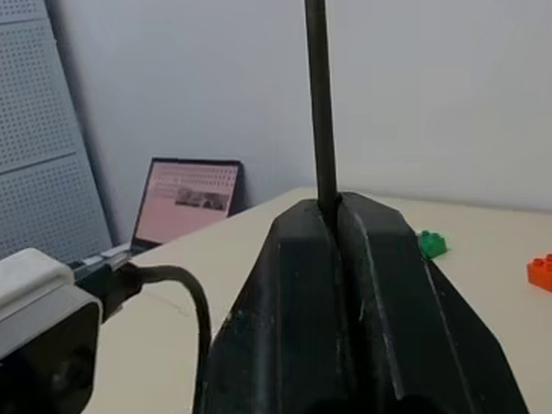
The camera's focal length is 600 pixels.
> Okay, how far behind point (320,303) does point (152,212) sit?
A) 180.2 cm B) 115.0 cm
B
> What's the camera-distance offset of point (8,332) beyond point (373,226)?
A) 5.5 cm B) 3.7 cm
A
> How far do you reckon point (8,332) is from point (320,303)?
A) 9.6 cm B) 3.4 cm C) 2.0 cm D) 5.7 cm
A
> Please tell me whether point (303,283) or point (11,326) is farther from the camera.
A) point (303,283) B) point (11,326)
B
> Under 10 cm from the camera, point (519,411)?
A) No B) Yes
B
